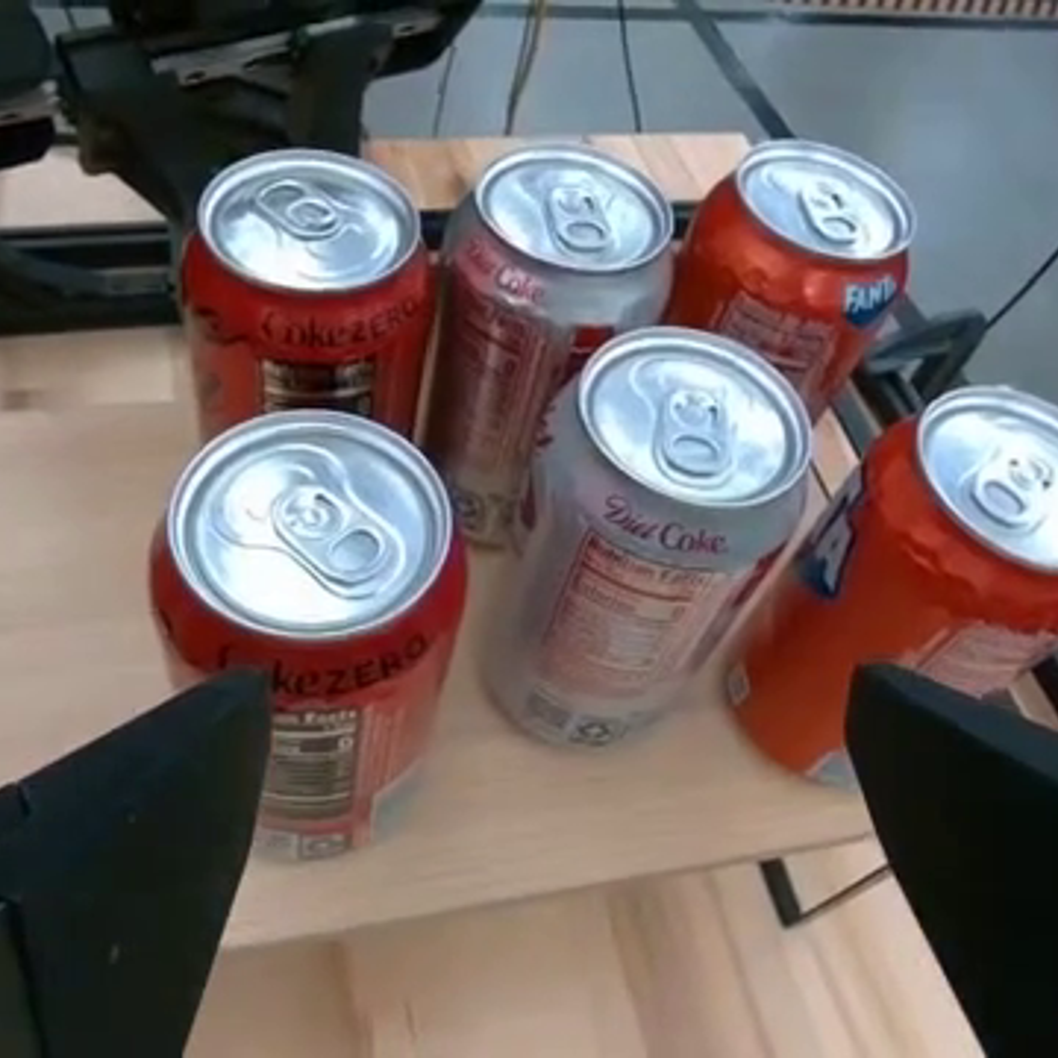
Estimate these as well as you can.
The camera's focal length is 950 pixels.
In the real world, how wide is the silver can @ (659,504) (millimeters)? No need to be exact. In reality, the silver can @ (659,504) is 58 millimeters wide.
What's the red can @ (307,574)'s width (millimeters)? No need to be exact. The estimated width of the red can @ (307,574) is 60 millimeters.
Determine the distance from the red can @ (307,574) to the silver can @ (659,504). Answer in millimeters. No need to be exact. The actual distance between the red can @ (307,574) and the silver can @ (659,504) is close to 76 millimeters.
